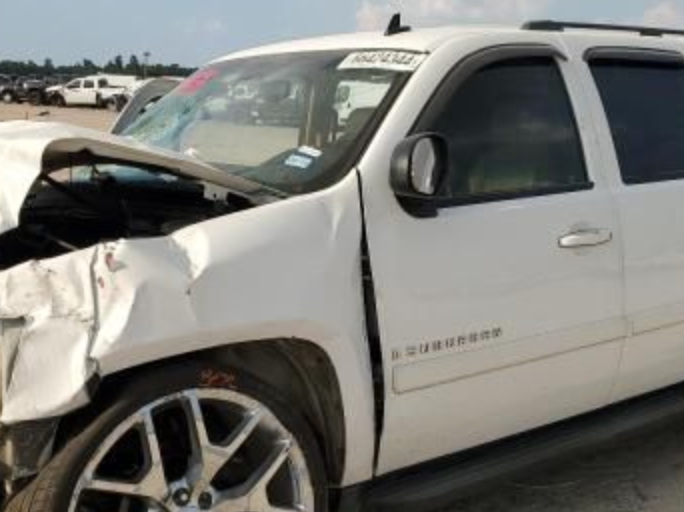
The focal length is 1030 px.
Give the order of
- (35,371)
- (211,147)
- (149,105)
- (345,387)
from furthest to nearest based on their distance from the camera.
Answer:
(149,105) → (211,147) → (345,387) → (35,371)

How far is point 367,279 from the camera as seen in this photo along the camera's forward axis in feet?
10.5

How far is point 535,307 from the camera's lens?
11.9 ft

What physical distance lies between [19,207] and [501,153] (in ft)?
5.62

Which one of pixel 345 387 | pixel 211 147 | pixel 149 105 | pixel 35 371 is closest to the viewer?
pixel 35 371

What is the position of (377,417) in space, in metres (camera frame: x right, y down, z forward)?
(0.11, 0.51, 3.25)

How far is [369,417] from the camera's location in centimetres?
322

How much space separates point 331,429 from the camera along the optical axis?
10.6ft

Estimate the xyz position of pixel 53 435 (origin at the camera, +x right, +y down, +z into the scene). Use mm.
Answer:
(-760, 471, 2682)

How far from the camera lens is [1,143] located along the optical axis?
300cm

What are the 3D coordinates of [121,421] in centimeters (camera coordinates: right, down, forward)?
(-59, 44, 271)

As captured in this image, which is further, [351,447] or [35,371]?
[351,447]

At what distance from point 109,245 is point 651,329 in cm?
232

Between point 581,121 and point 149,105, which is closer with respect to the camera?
point 581,121

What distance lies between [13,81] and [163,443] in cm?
6173

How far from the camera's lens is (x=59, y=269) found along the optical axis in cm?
270

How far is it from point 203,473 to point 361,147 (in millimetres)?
1160

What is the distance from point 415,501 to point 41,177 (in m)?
1.57

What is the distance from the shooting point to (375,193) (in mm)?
3251

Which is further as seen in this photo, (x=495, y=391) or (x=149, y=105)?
(x=149, y=105)

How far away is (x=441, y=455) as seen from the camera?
3553mm

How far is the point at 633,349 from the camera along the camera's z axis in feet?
13.4

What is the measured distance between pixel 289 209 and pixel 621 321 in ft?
5.11
